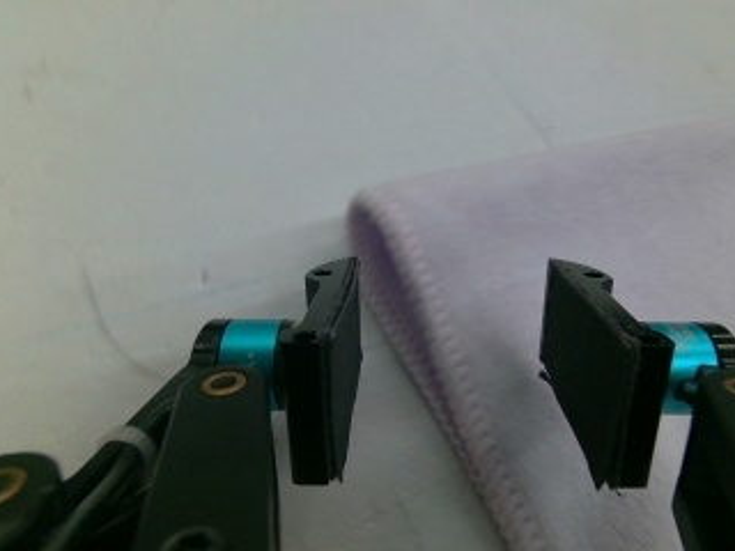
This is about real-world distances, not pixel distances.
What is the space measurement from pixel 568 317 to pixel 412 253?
3.5cm

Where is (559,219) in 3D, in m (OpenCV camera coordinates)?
(0.055, -0.016, 0.140)

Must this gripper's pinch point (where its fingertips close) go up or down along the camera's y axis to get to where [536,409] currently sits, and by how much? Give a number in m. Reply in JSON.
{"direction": "down", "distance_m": 0.019}

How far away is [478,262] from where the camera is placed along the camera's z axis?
11.6 cm

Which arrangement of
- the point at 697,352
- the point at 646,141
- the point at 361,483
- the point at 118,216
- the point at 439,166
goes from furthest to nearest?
the point at 646,141 → the point at 439,166 → the point at 118,216 → the point at 361,483 → the point at 697,352

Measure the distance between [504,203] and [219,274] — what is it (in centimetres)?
7.5

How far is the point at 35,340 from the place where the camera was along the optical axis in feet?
0.329

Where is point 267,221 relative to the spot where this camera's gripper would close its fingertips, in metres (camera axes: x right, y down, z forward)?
(-0.043, -0.021, 0.015)

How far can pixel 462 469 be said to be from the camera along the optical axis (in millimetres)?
102

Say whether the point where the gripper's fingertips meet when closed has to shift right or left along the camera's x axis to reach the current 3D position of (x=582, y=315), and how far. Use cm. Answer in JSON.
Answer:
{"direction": "right", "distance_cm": 1.8}

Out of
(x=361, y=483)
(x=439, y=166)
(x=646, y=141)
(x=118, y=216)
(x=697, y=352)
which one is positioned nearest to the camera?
(x=697, y=352)

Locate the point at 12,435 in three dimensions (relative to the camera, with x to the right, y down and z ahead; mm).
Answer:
(-61, 28, 91)

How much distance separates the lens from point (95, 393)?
0.097 meters

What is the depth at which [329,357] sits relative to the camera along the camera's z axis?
0.230 feet

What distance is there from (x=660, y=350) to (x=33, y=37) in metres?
0.174

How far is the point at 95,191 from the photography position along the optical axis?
12.2 centimetres

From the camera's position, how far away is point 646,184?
16.3 centimetres

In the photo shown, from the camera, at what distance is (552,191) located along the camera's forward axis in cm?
14.4

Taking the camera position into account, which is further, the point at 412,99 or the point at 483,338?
the point at 412,99

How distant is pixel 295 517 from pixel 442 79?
5.88 inches

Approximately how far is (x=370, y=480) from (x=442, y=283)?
4.2 centimetres

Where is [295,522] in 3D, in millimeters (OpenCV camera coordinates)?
(-13, 45, 91)

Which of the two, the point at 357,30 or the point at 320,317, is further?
the point at 357,30

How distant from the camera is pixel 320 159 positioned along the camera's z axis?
14.3 cm

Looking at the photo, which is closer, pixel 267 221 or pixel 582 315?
pixel 582 315

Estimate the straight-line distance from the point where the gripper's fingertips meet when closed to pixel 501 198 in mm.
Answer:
40

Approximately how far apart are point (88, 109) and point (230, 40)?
0.052 metres
